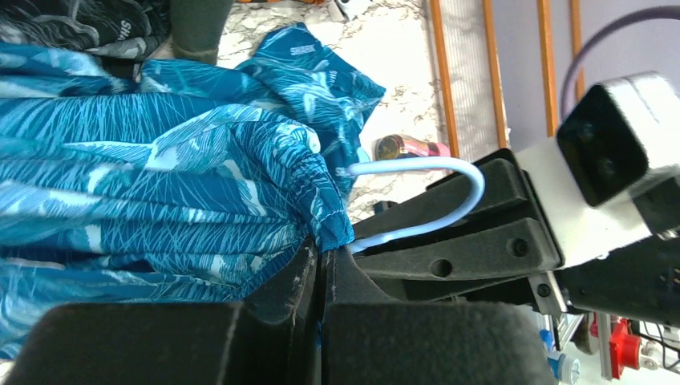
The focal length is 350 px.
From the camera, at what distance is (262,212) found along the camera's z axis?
0.533 feet

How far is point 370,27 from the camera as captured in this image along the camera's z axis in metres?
0.47

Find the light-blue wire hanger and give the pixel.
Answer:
(425, 164)

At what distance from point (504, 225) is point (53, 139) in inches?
7.89

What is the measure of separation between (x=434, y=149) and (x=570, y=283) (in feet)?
1.07

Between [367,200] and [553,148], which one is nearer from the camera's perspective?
[553,148]

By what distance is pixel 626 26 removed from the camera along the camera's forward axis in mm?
522

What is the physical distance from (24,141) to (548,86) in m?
0.55

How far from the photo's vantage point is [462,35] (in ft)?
2.00

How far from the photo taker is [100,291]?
0.500 ft

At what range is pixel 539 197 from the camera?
15.4 cm

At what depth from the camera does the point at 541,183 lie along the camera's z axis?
15.6 centimetres

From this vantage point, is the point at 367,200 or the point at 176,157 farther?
the point at 367,200

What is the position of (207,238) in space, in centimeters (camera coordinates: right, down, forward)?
(-6.4, 2.0, 16.2)

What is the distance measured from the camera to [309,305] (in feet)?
0.24

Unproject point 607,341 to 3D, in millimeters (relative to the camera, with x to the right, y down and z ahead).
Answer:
(919, 504, 1194)

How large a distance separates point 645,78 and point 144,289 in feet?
0.73

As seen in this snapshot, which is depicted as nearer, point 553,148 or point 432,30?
point 553,148
